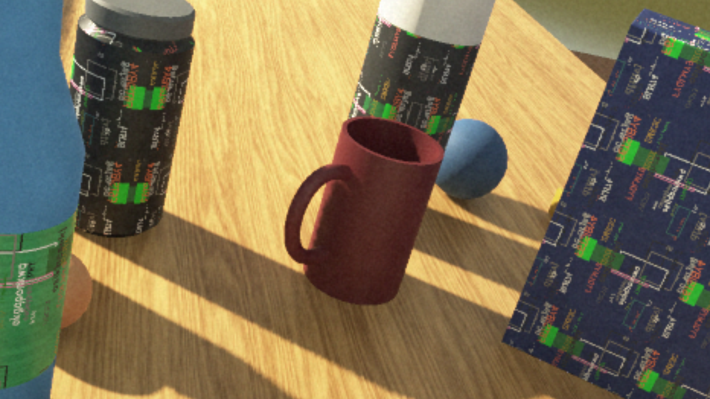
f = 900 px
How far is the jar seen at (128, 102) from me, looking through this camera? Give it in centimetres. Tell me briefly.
Roughly 51.9 centimetres.
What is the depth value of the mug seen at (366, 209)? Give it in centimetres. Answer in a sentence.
It's 54.1 centimetres away.
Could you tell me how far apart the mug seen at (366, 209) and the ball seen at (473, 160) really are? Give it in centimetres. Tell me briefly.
About 19.6 centimetres.
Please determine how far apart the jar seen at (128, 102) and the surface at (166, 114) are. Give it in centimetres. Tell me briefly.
~2.6 centimetres
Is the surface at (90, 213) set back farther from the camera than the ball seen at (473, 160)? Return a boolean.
false
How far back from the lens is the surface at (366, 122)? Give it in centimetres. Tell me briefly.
Maybe 57.7 centimetres.
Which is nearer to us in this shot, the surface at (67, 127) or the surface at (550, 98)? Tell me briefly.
Going with the surface at (67, 127).
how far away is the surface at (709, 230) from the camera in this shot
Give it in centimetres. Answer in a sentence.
It's about 50.0 centimetres away.
